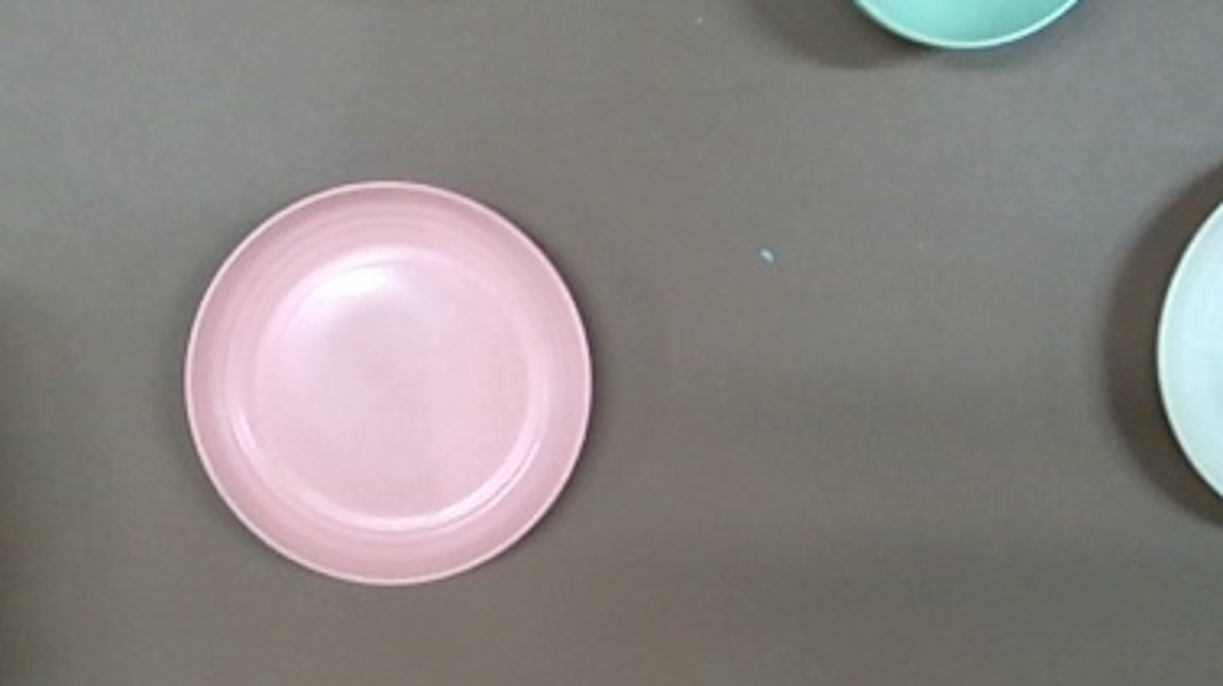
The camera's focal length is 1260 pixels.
If the pink plate at pixel x=389, y=383 were pushed sideways toward the image's middle, would it go right or left?
Options: left | right
right
To grab the pink plate at pixel x=389, y=383, should the gripper move toward the left or right side of the image?
Options: left | right
left
